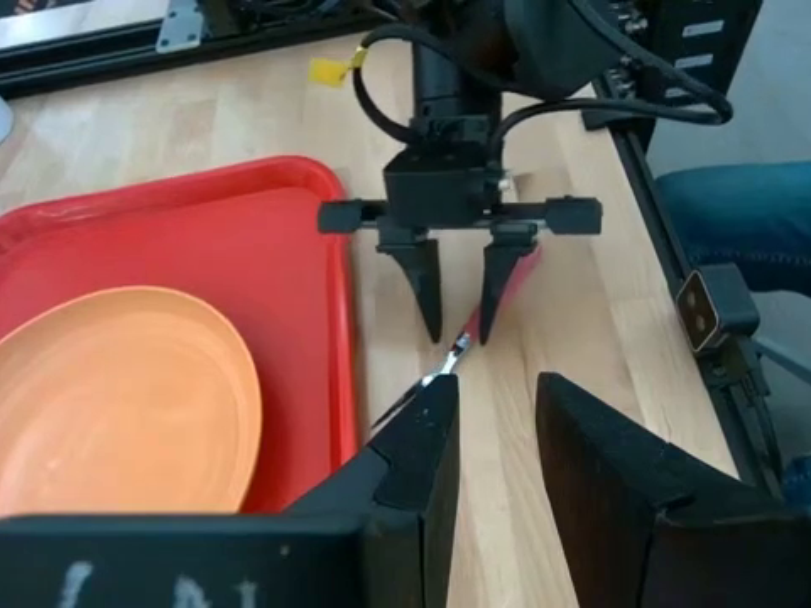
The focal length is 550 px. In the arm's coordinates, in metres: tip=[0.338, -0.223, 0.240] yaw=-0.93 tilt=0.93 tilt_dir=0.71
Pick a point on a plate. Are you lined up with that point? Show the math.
Plate: pixel (98, 416)
Going straight down, the gripper lands at: (503, 574)
Offset right in the image ~ -0.288 m
Offset up in the image ~ 0.106 m
Image right, in the arm's axes = (cos(yaw), sin(yaw)) = (cos(-0.93), sin(-0.93)) = (0.598, -0.802)
Image up, in the arm's axes = (-sin(yaw), cos(yaw)) = (0.802, 0.598)
Move = offset right * image right + offset up * image up = -0.288 * (0.598, -0.802) + 0.106 * (0.802, 0.598) = (-0.087, 0.294) m
Goal = tip + move = (0.338, -0.223) + (-0.087, 0.294) = (0.251, 0.071) m
Length of the move = sqrt((-0.087)**2 + 0.294**2) = 0.307 m
Lined up (within 0.02 m)? 0.307 >= 0.02, so no
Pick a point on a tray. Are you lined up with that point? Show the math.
Tray: pixel (208, 233)
Going straight down, the gripper lands at: (503, 574)
Offset right in the image ~ -0.242 m
Offset up in the image ~ 0.271 m
Image right, in the arm's axes = (cos(yaw), sin(yaw)) = (cos(-0.93), sin(-0.93)) = (0.598, -0.802)
Image up, in the arm's axes = (-sin(yaw), cos(yaw)) = (0.802, 0.598)
Move = offset right * image right + offset up * image up = -0.242 * (0.598, -0.802) + 0.271 * (0.802, 0.598) = (0.073, 0.356) m
Goal = tip + move = (0.338, -0.223) + (0.073, 0.356) = (0.411, 0.133) m
Length of the move = sqrt(0.073**2 + 0.356**2) = 0.363 m
Lined up (within 0.02 m)? 0.363 >= 0.02, so no
